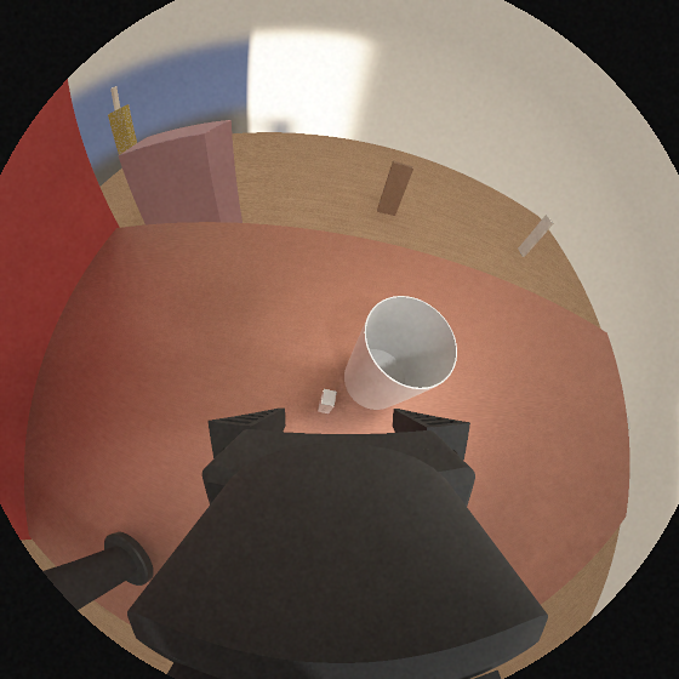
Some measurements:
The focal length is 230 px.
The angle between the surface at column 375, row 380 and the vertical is 1°.
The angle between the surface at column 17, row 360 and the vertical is 0°.
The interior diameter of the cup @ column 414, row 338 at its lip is 95 mm.
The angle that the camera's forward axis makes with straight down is 28°.
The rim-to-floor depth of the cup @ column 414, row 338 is 125 mm.
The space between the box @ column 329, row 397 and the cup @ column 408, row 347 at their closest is 25 mm.
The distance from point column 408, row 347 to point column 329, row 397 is 128 mm.
